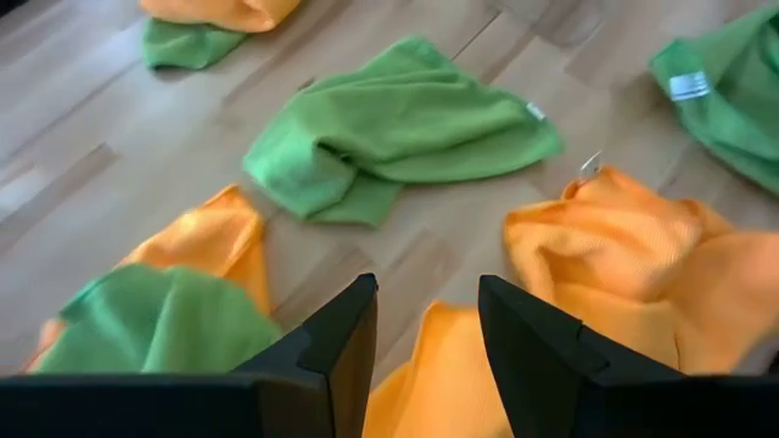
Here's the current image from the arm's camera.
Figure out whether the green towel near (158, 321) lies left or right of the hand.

Left

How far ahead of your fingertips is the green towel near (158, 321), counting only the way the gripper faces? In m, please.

About 0.109 m

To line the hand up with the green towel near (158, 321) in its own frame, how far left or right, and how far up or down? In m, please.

Left: 0.155 m, then down: 0.084 m

